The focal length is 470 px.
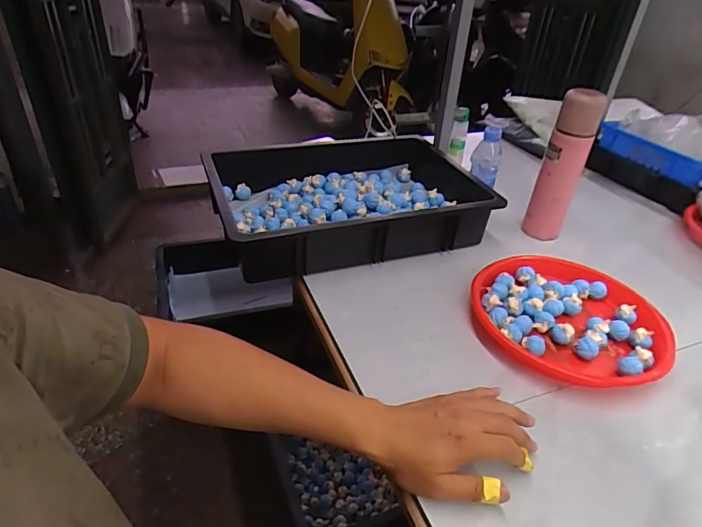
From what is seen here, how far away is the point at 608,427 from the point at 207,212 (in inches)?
75.25

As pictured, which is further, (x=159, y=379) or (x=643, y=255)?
(x=643, y=255)

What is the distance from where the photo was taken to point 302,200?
827 mm

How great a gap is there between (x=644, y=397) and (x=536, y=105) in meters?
0.909

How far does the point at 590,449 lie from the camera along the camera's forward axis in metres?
0.498

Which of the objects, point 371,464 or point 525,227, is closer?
point 525,227

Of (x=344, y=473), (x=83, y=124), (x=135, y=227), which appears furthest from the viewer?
(x=135, y=227)

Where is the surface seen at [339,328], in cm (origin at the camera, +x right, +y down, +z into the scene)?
(-1.6, 8.6, 61.6)

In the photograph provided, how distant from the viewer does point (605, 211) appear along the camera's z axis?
944mm

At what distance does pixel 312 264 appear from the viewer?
68.9 cm

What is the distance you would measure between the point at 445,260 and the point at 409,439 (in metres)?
0.382

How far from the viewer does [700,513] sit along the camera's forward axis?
0.446m

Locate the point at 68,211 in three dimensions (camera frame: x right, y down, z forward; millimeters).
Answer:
(-1093, -201, 1811)

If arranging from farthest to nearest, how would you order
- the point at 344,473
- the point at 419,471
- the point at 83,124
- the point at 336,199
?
the point at 83,124, the point at 344,473, the point at 336,199, the point at 419,471

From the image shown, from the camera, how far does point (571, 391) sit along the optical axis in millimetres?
561

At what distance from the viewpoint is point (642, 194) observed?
1.000m

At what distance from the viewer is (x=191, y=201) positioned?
2.150m

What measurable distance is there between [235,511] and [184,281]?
67.1 cm

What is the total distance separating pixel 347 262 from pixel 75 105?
1.390 metres

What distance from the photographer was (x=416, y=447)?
1.426 feet

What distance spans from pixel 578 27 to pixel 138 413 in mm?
2540

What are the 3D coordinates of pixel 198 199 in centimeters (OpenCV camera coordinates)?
(-70.3, -29.7, 216.0)

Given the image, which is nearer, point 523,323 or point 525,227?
point 523,323
